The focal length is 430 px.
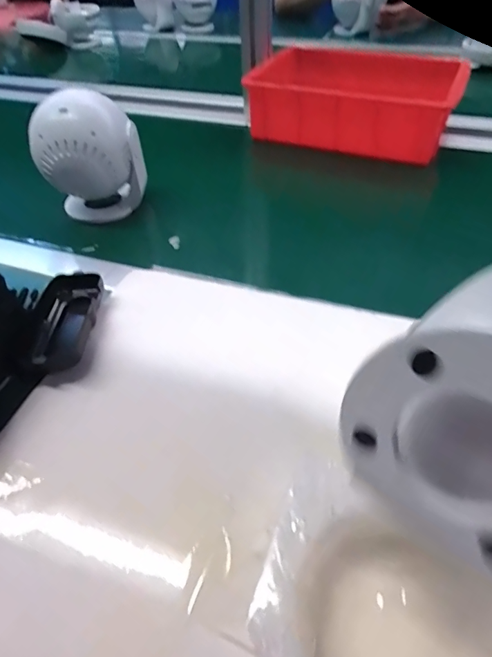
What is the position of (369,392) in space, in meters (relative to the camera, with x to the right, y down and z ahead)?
(0.049, 0.026, 0.174)

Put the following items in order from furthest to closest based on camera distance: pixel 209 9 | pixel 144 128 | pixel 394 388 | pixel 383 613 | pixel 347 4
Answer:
pixel 209 9, pixel 347 4, pixel 144 128, pixel 383 613, pixel 394 388

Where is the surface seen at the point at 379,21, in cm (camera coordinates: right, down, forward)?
(33.5, -77.0, 109.0)

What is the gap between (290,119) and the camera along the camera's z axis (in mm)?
615

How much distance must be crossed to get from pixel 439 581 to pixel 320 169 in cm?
71.2

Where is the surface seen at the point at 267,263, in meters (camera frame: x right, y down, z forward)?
(0.045, -0.137, 0.922)

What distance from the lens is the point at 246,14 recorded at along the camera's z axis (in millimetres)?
642

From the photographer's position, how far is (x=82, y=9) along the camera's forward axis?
106.1cm

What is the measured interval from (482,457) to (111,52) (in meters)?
1.331

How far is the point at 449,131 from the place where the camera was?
2.431ft

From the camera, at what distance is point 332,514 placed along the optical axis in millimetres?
234

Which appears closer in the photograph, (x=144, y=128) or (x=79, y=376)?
(x=79, y=376)

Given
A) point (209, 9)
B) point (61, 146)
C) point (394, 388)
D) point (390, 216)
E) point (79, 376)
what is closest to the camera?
point (394, 388)

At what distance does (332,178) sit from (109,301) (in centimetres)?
55.5

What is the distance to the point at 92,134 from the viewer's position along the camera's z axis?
451mm

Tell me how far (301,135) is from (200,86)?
84.0 cm

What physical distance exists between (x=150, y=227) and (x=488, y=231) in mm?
603

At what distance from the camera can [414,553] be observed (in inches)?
10.03

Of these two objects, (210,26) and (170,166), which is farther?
(210,26)

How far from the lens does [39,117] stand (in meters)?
0.456

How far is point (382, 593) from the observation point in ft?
0.793

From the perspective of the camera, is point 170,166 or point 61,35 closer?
point 170,166

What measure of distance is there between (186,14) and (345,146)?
2.795 feet
